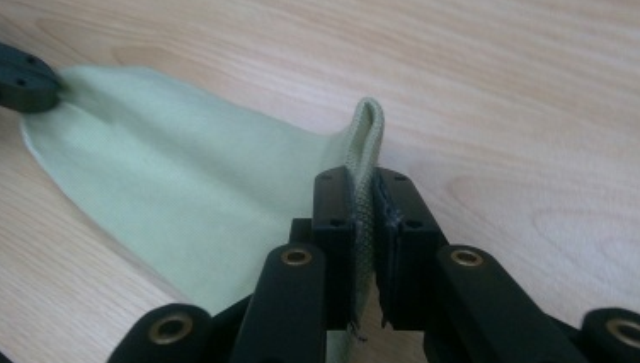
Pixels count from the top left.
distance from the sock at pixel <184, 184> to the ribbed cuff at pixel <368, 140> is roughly 72 mm
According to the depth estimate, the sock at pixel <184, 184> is 137 mm from the camera.
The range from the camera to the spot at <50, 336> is 131 mm.
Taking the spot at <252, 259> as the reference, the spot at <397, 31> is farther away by 57 mm.
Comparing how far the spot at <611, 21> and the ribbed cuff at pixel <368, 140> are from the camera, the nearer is the ribbed cuff at pixel <368, 140>.
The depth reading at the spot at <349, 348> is 110 mm.
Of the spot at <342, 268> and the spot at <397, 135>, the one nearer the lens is the spot at <342, 268>.
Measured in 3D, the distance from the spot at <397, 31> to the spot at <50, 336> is 185 mm.
